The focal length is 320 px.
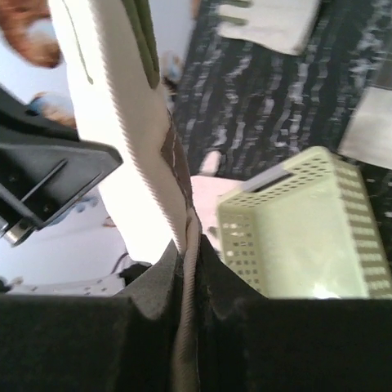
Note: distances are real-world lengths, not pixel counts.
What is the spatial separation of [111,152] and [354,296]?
355 mm

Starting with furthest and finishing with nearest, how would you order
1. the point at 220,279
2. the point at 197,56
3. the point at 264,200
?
the point at 197,56 → the point at 264,200 → the point at 220,279

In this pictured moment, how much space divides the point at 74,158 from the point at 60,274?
77.7cm

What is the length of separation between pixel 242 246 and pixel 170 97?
53.7 centimetres

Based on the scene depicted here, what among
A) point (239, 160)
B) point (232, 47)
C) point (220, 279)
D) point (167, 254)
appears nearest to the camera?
point (220, 279)

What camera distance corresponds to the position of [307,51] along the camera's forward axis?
19.72 inches

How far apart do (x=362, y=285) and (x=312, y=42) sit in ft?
1.23

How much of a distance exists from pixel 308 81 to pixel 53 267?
763 millimetres

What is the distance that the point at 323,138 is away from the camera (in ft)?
1.51

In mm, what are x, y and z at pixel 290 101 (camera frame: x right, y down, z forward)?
(153, -153, 519)

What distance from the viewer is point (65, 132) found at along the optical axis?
0.21m

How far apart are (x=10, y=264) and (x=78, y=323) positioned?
0.91 metres

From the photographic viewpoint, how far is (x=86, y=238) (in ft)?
2.92

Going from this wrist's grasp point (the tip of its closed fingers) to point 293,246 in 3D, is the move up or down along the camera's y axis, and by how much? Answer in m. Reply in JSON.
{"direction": "down", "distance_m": 0.054}

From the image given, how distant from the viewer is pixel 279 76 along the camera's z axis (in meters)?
0.55

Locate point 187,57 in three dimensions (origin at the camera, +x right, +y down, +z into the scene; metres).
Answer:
(-0.021, -0.347, 0.804)

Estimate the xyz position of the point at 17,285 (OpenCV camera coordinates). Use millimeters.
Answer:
(-452, 227, 803)

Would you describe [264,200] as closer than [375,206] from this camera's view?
No

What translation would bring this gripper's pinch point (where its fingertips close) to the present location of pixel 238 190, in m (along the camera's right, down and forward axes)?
(0.064, -0.029, 0.327)

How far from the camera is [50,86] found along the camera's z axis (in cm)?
72.8

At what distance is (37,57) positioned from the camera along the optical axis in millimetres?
697

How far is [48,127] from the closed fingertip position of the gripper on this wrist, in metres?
0.13

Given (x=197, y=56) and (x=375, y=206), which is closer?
(x=375, y=206)

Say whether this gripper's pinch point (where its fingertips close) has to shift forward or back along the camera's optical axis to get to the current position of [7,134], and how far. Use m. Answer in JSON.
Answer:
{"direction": "forward", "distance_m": 0.053}

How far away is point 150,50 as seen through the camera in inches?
4.75

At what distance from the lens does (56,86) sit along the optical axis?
73.5 cm

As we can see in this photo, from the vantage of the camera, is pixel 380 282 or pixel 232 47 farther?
pixel 232 47
